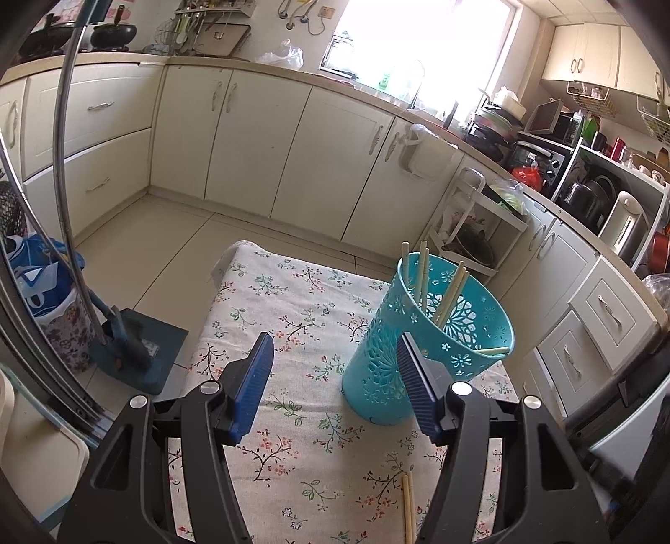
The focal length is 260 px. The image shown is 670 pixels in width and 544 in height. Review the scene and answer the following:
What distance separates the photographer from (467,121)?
1350mm

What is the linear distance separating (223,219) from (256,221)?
7.13 inches

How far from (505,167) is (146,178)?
217.5 cm

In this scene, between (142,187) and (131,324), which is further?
(142,187)

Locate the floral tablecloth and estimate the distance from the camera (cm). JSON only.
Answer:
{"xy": [301, 318], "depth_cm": 33.9}

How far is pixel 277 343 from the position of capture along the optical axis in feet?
0.958

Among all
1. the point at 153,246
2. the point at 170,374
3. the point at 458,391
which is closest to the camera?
the point at 458,391

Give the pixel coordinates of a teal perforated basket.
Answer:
(423,347)

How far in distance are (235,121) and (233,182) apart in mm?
301

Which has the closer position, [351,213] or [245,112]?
[245,112]

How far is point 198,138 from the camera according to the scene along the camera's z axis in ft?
3.236

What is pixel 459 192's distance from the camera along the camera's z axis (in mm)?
1035

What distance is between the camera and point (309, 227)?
1276 mm

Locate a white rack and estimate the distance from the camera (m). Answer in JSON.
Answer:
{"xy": [473, 234], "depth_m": 1.122}

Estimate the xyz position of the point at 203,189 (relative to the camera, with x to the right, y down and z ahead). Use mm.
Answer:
(-664, -421, 1152)

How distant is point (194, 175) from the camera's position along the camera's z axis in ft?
3.616

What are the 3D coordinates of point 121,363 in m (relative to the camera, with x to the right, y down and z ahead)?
(-0.533, 0.230, 0.453)

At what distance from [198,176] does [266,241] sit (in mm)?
498

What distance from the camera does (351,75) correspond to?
4.121ft

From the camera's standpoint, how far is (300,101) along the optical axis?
0.910 metres
